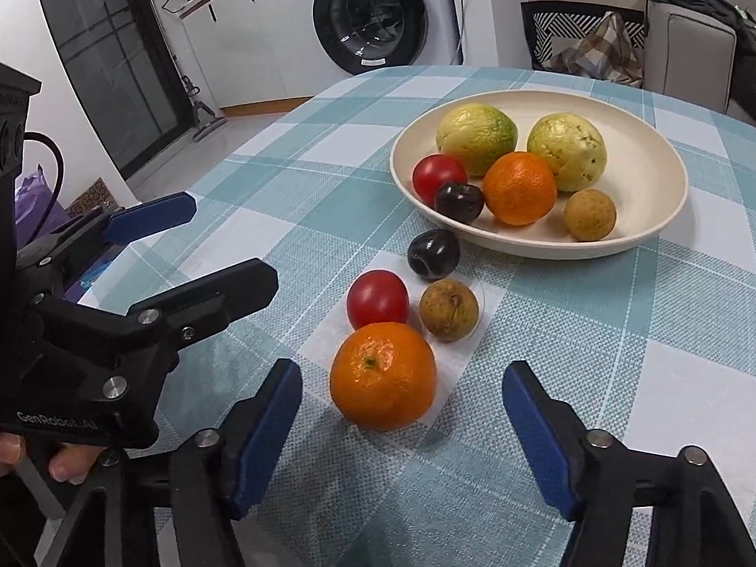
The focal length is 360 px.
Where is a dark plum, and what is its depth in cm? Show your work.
Pixel: (434, 254)
Edges: (410, 267), (458, 243)
Span in the image = √((458 − 410)² + (267 − 243)²) = 54 px
Real span ≈ 2.6 cm
Distance from the camera = focal length × real span / span in the image = 360 × 2.6 / 54 = 17.3 cm
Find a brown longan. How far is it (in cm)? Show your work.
Pixel: (450, 310)
Edges: (435, 282), (463, 338)
Span in the image = √((463 − 435)² + (338 − 282)²) = 63 px
Real span ≈ 2.6 cm
Distance from the camera = focal length × real span / span in the image = 360 × 2.6 / 63 = 14.9 cm
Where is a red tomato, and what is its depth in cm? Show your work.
Pixel: (377, 299)
Edges: (346, 302), (408, 293)
Span in the image = √((408 − 346)² + (302 − 293)²) = 63 px
Real span ≈ 2.7 cm
Distance from the camera = focal length × real span / span in the image = 360 × 2.7 / 63 = 15.4 cm
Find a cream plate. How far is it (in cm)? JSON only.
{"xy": [658, 155], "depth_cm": 18.9}
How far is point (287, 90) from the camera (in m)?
1.631
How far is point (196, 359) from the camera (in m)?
0.179
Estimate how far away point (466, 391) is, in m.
0.140
